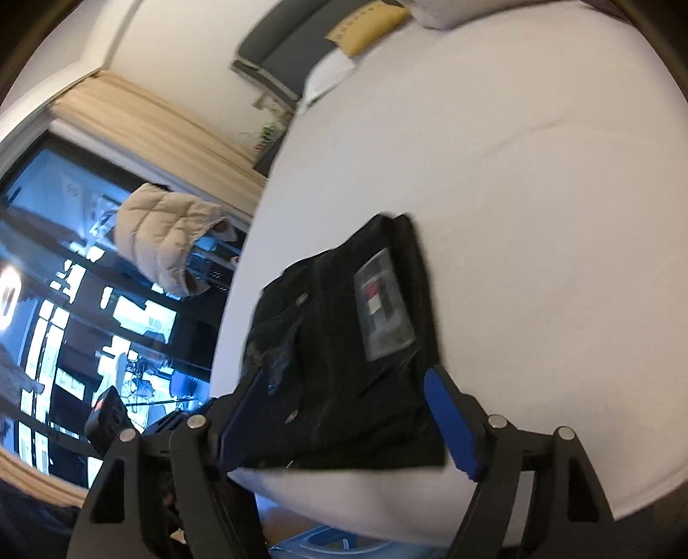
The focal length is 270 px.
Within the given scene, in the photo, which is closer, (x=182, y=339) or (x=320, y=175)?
(x=320, y=175)

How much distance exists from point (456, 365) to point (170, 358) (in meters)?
1.589

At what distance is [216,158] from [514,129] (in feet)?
6.363

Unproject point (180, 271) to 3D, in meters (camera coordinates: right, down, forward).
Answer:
(-0.803, -0.141, 1.105)

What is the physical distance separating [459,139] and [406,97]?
0.817 feet

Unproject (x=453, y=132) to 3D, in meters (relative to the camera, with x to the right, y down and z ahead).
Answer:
(0.143, -0.223, 0.276)

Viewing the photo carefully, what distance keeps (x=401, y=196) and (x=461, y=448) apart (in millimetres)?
290

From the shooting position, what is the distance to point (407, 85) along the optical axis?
42.7cm

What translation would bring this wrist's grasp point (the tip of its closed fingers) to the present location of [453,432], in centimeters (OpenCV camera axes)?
(3.7, 1.0, -5.0)

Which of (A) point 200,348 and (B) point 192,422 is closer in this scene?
(B) point 192,422

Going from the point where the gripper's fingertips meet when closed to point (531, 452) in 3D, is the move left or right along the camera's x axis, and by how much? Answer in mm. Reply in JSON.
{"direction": "right", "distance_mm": 59}

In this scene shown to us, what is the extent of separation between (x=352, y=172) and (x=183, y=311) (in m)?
1.361

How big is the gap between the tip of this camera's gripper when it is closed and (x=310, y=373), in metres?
0.128

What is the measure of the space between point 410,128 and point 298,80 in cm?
159.5

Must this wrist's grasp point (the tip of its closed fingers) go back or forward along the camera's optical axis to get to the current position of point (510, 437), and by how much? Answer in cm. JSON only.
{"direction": "back", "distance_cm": 6.6}

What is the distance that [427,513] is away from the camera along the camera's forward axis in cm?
13.9

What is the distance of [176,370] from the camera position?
4.452 ft

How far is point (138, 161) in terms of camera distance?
1156 mm

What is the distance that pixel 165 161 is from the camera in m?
1.261

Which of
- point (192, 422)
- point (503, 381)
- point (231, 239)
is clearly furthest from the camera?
point (231, 239)

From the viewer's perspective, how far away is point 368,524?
0.163 metres

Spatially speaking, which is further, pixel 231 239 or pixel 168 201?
pixel 231 239

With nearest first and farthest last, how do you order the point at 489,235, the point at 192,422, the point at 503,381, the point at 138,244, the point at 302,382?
the point at 192,422 → the point at 503,381 → the point at 489,235 → the point at 302,382 → the point at 138,244

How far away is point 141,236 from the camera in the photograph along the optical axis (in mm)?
958

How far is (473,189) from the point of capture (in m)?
0.224

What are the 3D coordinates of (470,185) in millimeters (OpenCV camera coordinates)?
(128, -116, 228)

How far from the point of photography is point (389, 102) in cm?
44.5
